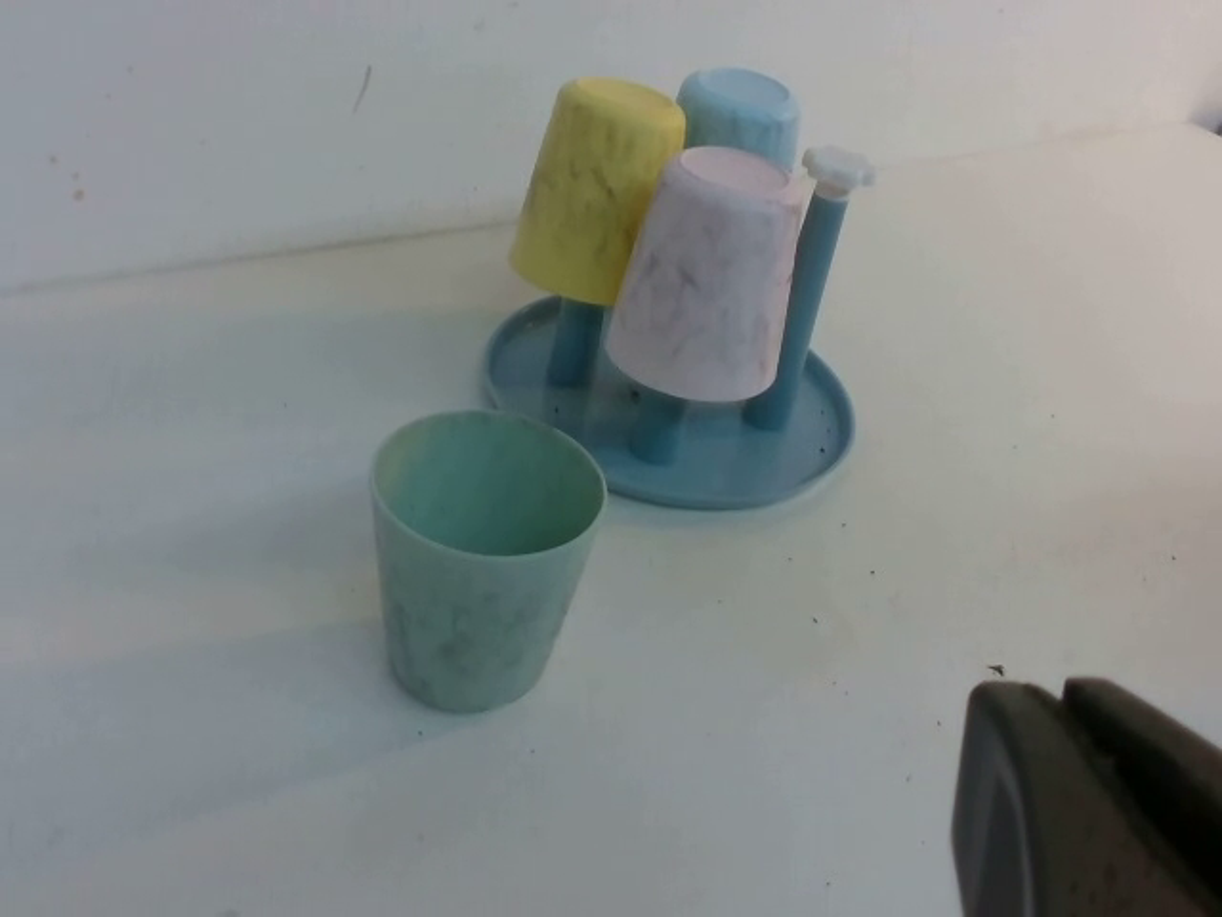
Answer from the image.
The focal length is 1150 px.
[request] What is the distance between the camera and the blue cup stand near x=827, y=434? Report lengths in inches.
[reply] 21.7 in
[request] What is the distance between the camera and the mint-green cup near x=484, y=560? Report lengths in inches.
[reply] 13.1 in
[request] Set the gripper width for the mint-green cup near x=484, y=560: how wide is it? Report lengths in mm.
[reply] 64 mm
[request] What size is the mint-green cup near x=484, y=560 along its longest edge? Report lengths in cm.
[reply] 10.2 cm
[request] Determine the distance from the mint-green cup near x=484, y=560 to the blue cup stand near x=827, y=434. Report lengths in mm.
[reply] 265 mm
